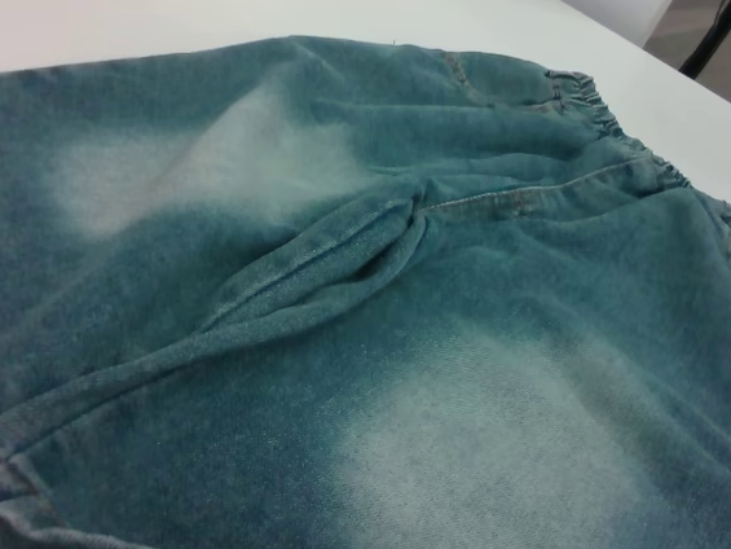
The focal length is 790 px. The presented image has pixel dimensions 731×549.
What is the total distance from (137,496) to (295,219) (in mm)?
149

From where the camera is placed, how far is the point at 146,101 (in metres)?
0.377

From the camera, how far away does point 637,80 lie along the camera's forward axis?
0.728m

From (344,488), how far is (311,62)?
0.270 m

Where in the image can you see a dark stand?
(725, 21)

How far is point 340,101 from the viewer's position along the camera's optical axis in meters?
0.437

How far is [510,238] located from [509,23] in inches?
15.50

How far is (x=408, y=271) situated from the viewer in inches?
13.65

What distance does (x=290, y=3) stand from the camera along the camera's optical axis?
1.845ft

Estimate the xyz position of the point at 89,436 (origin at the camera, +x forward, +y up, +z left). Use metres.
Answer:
(0.220, -0.045, 0.077)

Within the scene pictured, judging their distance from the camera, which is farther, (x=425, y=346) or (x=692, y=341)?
(x=692, y=341)

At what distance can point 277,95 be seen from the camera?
401 millimetres

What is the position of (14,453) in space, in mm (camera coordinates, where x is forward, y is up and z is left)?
(205, -47, 91)

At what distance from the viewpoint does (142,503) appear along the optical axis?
217 mm

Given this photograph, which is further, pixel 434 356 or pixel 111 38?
pixel 111 38

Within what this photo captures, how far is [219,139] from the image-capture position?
1.112 ft

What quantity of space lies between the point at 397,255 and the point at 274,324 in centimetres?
7.5

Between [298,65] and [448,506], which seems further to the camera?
[298,65]
